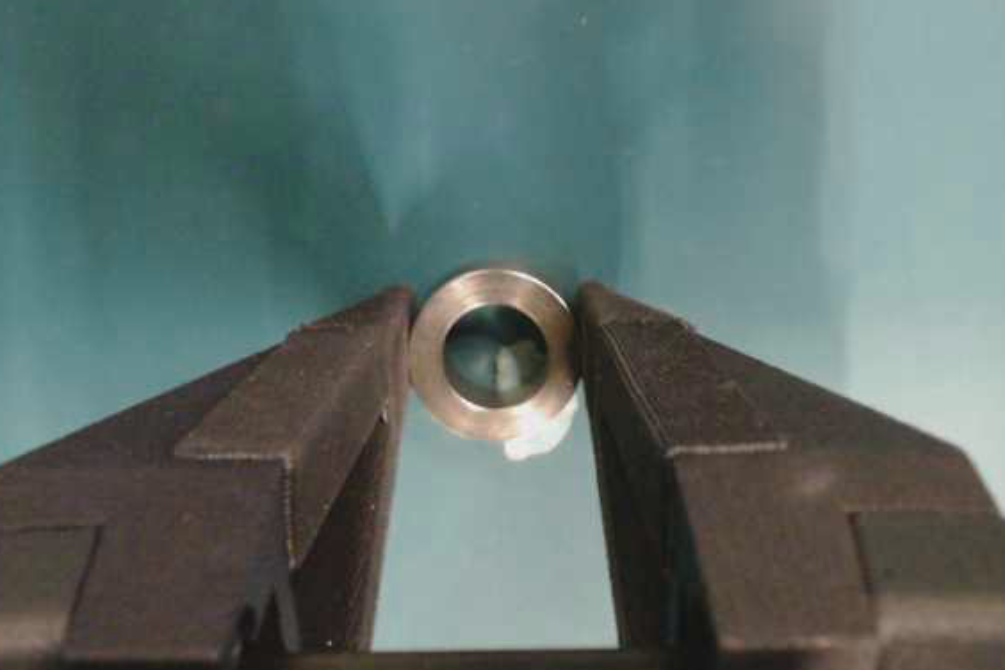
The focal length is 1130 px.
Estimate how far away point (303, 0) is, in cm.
14.7
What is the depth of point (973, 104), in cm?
15.0
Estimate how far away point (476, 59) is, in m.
0.149
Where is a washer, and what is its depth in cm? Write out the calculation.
Position in the image: (496, 285)
Edge pixels: (493, 268), (493, 439)
Apparent size = 439 - 268 = 171 px
Actual size: about 2.5 cm
Depth = focal length * actual size / apparent size = 1130 * 2.5 / 171 = 16.5 cm
